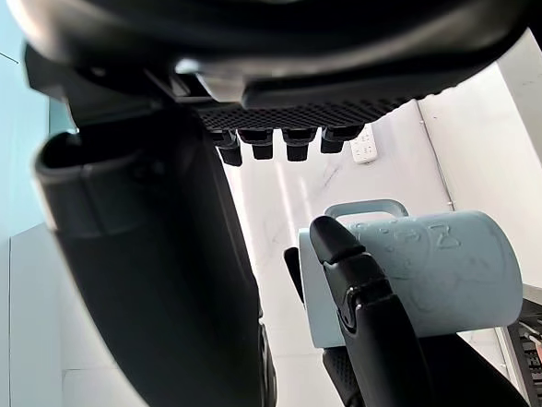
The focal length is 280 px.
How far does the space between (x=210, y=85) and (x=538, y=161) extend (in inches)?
14.78

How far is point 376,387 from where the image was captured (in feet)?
0.342

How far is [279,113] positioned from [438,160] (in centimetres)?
79.6

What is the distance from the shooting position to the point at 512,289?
0.124 m

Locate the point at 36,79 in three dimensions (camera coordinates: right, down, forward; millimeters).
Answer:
(-40, -21, 48)

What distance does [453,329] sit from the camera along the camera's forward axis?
0.404 ft

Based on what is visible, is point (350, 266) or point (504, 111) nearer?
point (350, 266)

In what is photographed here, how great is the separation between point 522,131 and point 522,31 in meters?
0.350

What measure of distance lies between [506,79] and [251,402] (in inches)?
15.85

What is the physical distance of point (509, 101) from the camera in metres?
0.313

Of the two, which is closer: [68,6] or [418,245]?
[68,6]

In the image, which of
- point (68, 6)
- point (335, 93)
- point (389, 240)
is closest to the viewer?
point (68, 6)

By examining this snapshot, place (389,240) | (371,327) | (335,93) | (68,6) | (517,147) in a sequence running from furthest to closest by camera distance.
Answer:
(517,147)
(389,240)
(371,327)
(335,93)
(68,6)

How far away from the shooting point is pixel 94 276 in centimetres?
4.8

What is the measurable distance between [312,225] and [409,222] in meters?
0.048

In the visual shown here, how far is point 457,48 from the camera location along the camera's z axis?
4.8cm

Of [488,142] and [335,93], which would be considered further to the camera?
[488,142]

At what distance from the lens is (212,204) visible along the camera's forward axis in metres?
0.057

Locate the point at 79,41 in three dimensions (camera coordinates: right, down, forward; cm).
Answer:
(-3.1, -2.6, 4.6)

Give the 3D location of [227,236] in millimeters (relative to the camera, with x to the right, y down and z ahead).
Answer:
(-10, 7, 61)

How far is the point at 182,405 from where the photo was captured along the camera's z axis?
0.064m

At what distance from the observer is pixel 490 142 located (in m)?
0.397

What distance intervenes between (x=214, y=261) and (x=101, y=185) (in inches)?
0.97
